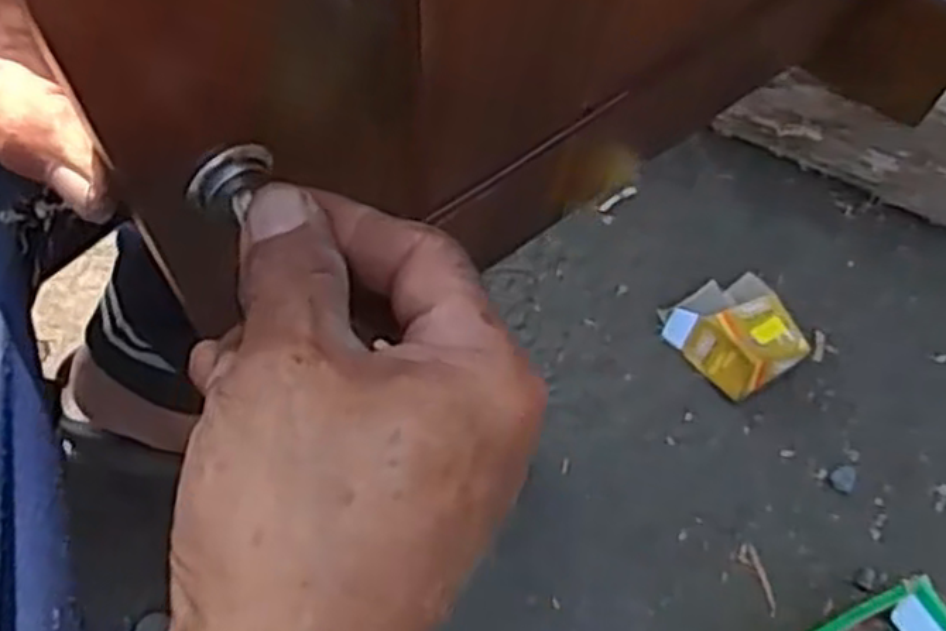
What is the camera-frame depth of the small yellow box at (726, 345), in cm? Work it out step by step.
Edges: (702, 285), (771, 384)
True size parallel to the image plane ~ 7.7 cm
Apparent size = sqrt((771 - 702)**2 + (384 - 285)**2) = 121 px
Focal length ~ 1010 px
Depth = focal length * true size / apparent size = 1010 * 7.7 / 121 = 64.3 cm
